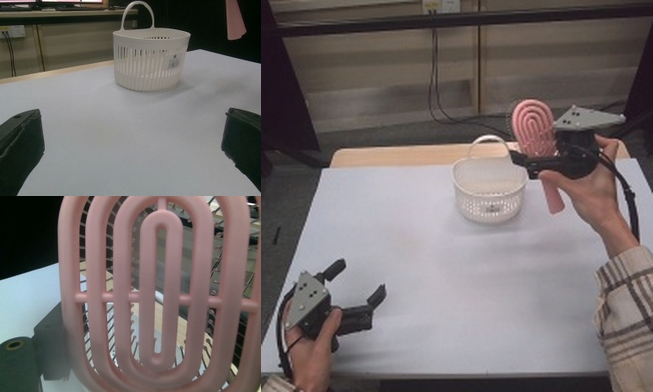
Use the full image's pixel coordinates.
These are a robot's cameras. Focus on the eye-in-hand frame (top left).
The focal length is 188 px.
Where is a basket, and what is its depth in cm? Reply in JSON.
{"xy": [151, 58], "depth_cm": 33.4}
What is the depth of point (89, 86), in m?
0.384
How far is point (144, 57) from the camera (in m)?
0.336
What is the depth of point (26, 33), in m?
1.312
